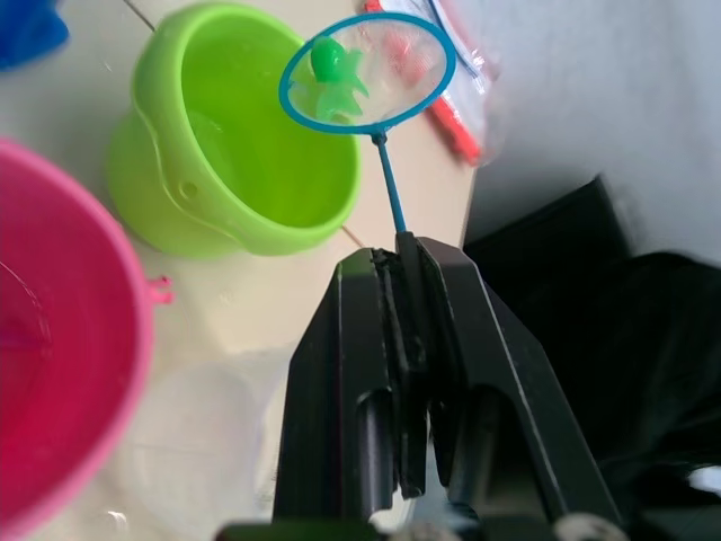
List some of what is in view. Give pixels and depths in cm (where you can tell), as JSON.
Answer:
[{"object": "lime green bucket", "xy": [243, 170]}, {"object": "green toy fish", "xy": [334, 77], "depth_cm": 18.1}, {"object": "net", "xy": [367, 72]}]

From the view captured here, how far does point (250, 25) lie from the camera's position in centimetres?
20.3

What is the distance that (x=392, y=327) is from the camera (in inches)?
2.62

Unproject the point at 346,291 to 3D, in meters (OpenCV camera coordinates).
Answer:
(-0.002, 0.004, 0.070)

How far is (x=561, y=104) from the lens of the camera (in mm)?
806

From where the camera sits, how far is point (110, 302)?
0.527 ft

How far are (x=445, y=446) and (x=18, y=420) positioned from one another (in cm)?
18.0

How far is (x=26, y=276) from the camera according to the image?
172 mm

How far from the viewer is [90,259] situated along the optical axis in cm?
15.9

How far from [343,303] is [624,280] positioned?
89.8cm

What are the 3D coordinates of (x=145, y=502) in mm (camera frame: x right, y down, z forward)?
(-98, 108, 199)

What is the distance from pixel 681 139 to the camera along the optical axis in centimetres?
80.6

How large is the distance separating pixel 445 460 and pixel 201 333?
0.208 metres

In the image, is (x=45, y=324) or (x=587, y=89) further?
(x=587, y=89)

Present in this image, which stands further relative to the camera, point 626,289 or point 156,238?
point 626,289

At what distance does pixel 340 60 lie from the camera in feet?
0.594

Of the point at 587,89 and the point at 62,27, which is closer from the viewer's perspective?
the point at 62,27

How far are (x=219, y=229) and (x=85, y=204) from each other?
55 millimetres
